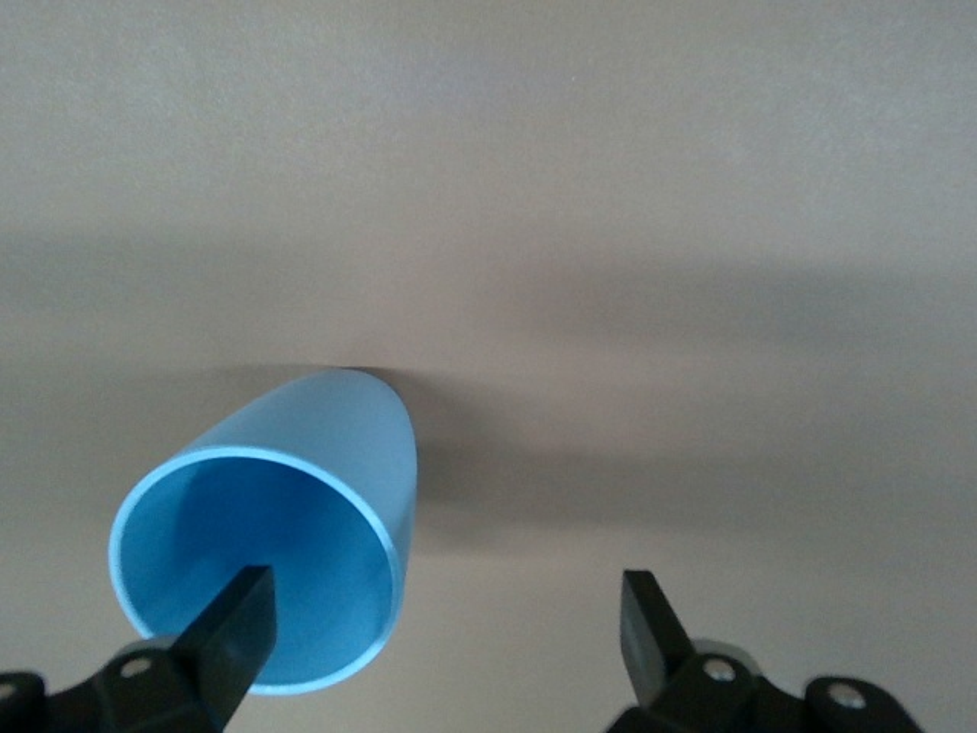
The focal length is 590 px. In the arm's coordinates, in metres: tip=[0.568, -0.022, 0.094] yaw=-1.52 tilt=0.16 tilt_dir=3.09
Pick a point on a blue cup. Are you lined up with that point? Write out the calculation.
Blue cup: at (299, 487)
Going straight down, the gripper lands at: (468, 442)
Error right in the picture ≈ -0.070 m
Error up in the picture ≈ -0.012 m
Picture right, in the arm's axes = (cos(yaw), sin(yaw)) = (cos(-1.52), sin(-1.52)) = (0.051, -0.999)
Picture up, in the arm's axes = (-sin(yaw), cos(yaw)) = (0.999, 0.051)
Move = error right × picture right + error up × picture up = -0.070 × (0.051, -0.999) + (-0.012) × (0.999, 0.051) = (-0.016, 0.069) m
Goal = tip + move = (0.568, -0.022) + (-0.016, 0.069) = (0.552, 0.047) m
Distance to move = √((-0.016)² + 0.069²) = 0.071 m
Lined up (within 0.02 m)? 0.071 ≥ 0.02, so no
